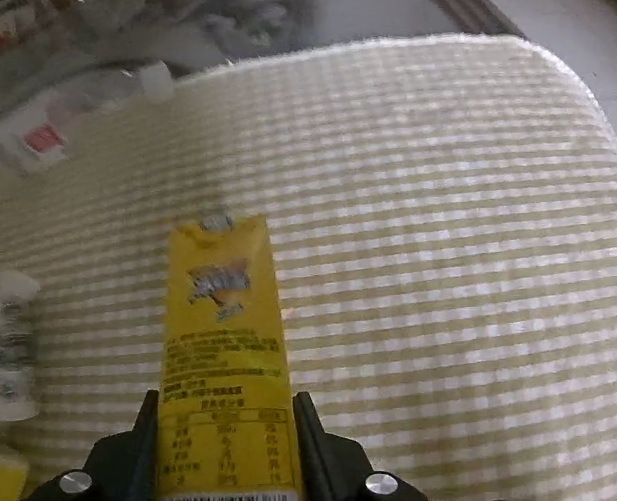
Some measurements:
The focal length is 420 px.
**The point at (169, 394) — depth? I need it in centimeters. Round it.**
approx. 10 cm

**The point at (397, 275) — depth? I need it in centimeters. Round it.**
approx. 19 cm

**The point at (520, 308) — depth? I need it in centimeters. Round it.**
approx. 18 cm

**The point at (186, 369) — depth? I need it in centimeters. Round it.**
approx. 10 cm

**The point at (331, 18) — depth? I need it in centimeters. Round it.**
approx. 31 cm

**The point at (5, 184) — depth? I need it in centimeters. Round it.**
approx. 29 cm

